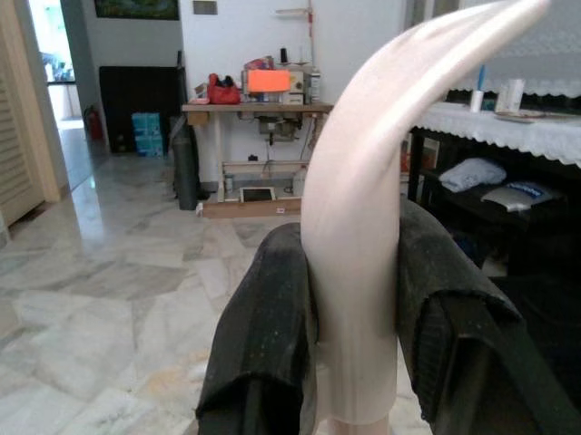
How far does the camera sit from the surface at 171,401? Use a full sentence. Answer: The surface at 171,401 has a depth from the camera of 38.9 inches.
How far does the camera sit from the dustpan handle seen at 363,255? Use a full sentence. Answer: The dustpan handle seen at 363,255 has a depth from the camera of 2.7 inches.
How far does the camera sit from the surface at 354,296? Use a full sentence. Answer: The surface at 354,296 has a depth from the camera of 2.9 inches.
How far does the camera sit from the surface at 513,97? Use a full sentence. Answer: The surface at 513,97 has a depth from the camera of 56.0 inches.
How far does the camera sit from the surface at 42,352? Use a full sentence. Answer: The surface at 42,352 has a depth from the camera of 45.2 inches.
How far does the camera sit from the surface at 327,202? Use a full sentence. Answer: The surface at 327,202 has a depth from the camera of 2.7 inches.
